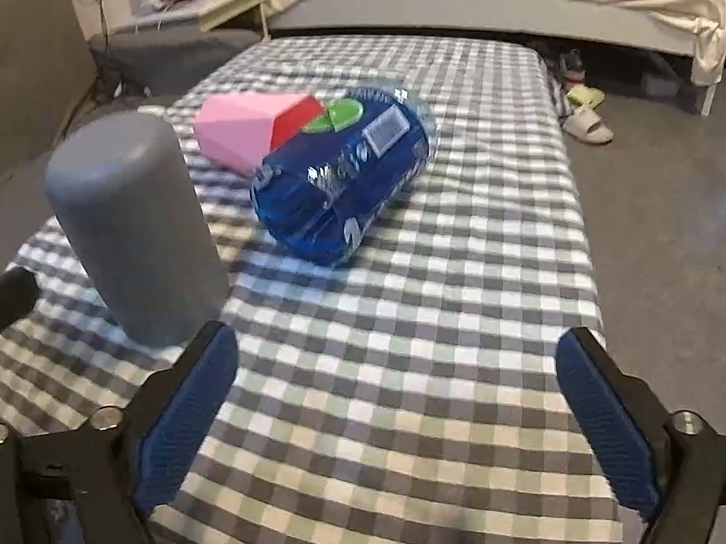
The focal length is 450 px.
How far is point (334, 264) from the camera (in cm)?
23.3
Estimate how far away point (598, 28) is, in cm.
139.8
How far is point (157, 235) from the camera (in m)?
0.166
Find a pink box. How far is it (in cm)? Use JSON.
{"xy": [237, 127], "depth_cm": 27.5}
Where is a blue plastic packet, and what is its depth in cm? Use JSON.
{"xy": [324, 186], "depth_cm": 20.3}
